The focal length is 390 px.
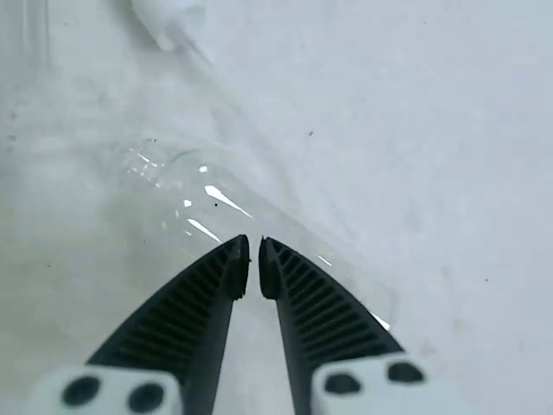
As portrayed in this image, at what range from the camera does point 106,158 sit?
0.518ft

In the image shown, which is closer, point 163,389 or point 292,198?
point 163,389

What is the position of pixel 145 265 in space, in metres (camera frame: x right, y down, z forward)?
(-0.058, 0.024, 0.162)

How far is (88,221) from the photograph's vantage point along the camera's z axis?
15.9cm

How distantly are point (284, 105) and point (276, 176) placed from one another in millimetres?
32

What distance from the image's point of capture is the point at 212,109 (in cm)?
16.8

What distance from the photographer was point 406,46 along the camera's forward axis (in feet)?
0.604

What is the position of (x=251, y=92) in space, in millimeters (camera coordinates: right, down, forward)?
(-15, -50, 171)

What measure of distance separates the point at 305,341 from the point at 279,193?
89 mm

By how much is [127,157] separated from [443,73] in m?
0.150

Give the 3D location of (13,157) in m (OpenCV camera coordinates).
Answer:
(-0.106, -0.020, 0.153)

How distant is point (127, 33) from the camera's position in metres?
0.160

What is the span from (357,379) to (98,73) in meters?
0.150

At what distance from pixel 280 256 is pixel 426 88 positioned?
11.8 centimetres

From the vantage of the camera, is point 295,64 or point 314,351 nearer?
point 314,351

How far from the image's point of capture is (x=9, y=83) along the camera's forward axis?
14.9cm

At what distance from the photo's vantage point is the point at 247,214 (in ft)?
0.558

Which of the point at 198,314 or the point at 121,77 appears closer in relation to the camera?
the point at 198,314

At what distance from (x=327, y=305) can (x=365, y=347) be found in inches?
0.67

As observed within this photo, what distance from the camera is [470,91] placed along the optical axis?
0.191m

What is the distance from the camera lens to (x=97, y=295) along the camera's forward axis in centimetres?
15.9
